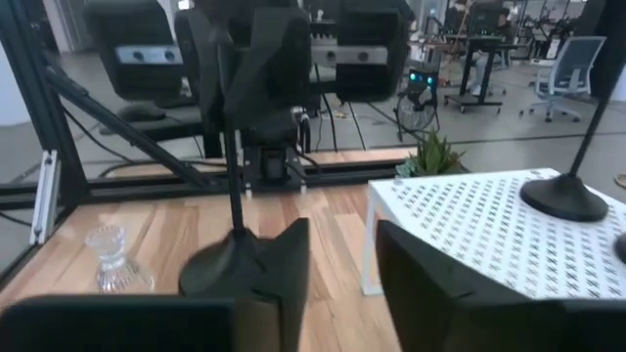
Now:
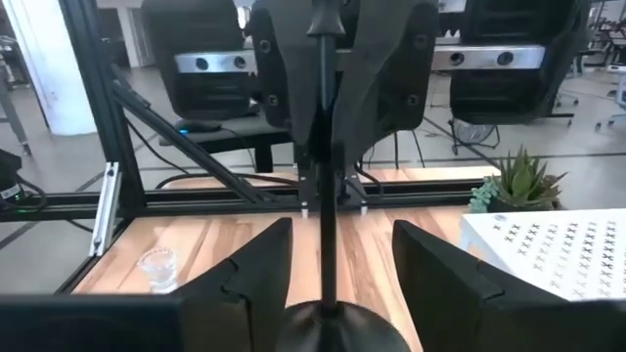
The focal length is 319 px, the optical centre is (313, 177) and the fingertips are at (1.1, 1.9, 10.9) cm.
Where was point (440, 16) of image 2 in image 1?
[314, 26]
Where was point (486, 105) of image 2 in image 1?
[361, 89]
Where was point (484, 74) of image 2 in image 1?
[356, 69]
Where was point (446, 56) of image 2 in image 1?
[323, 53]
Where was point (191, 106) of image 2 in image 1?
[130, 93]
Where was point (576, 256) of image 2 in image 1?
[445, 206]
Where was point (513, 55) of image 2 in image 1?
[367, 54]
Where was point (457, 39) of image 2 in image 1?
[335, 41]
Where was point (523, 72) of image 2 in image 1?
[378, 66]
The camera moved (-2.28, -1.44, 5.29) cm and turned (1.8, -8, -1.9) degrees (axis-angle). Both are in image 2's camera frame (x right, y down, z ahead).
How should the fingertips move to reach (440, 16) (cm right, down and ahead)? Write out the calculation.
Match in image 1: (314, 26)
Lens distortion: small
Corrected for the turn = (314, 26) rotated by (-1.8, 8, 1.9) degrees = (363, 37)
Parallax in x = 363 - 440 = -77 px
Pixels from centre = 363 - 313 = 50 px
Depth = (focal length * move right - pixels from centre * move ahead) / parallax = (319 * (-2.28) - 50 * 5.29) / (-77) = (-727.32 - 264.5) / (-77) = -991.82 / (-77) = 12.9 cm
Right of the camera = (x - centre x) * depth / focal length = (440 - 313) * 12.9 / 319 = 5.1 cm
Down from the camera = (y - centre y) * depth / focal length = (16 - 177) * 12.9 / 319 = -6.5 cm
From the fingertips = (right, down, depth) - fingertips = (5.1, -6.5, 12.9) - (1.1, 1.9, 10.9) = (4.0, -8.4, 2.0) cm
Would the fingertips close on that exact spot? no
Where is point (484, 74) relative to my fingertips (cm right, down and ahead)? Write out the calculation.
Match in image 1: (356, 69)
Lens distortion: small
Corrected for the turn = (356, 69) rotated by (-1.8, 8, 1.9) degrees = (405, 79)
Parallax in x = 405 - 484 = -79 px
Pixels from centre = 405 - 313 = 92 px
Depth = (focal length * move right - pixels from centre * move ahead) / parallax = (319 * (-2.28) - 92 * 5.29) / (-79) = (-727.32 - 486.68) / (-79) = -1214 / (-79) = 15.4 cm
Right of the camera = (x - centre x) * depth / focal length = (484 - 313) * 15.4 / 319 = 8.3 cm
Down from the camera = (y - centre y) * depth / focal length = (74 - 177) * 15.4 / 319 = -5.0 cm
From the fingertips = (right, down, depth) - fingertips = (8.3, -5.0, 15.4) - (1.1, 1.9, 10.9) = (7.2, -6.9, 4.5) cm
Would the fingertips close on that exact spot? no
